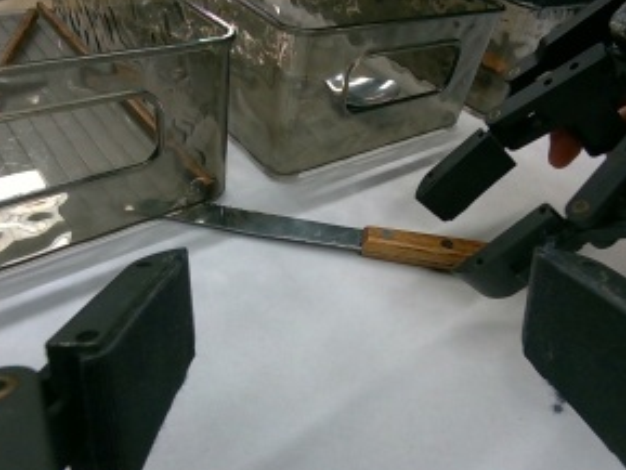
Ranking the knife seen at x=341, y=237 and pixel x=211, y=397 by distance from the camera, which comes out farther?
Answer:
the knife seen at x=341, y=237
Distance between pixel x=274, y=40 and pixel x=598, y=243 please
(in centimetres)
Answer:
14.8 cm
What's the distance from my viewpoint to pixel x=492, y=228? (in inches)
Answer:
9.4 in
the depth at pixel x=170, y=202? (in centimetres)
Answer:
20.6 cm
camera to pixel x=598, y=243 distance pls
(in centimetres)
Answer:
15.4 cm
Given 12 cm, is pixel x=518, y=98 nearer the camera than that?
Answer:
no
